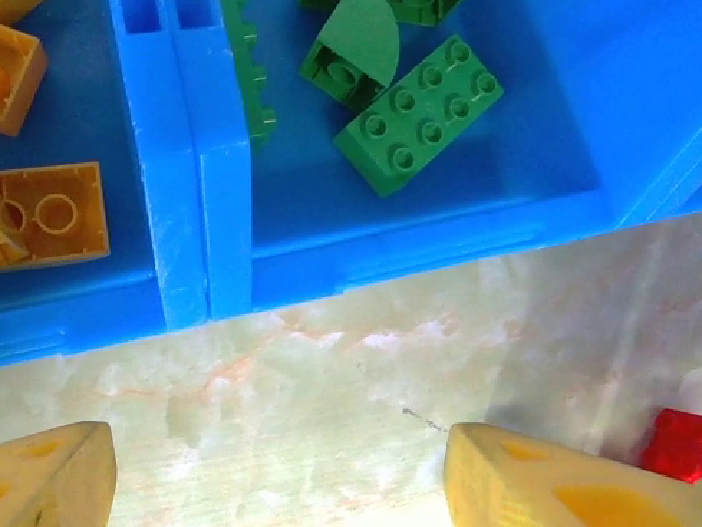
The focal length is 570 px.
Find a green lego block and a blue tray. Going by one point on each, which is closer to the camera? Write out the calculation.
Green lego block: pixel (450, 89), depth ≈ 22.2 cm
Blue tray: pixel (139, 111), depth ≈ 10.9 cm
Depths: 10.9 < 22.2
Closer: blue tray
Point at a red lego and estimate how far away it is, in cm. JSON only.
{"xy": [689, 448], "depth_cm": 22.7}
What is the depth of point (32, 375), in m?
0.203
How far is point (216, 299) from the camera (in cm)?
15.3
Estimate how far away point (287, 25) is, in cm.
23.4
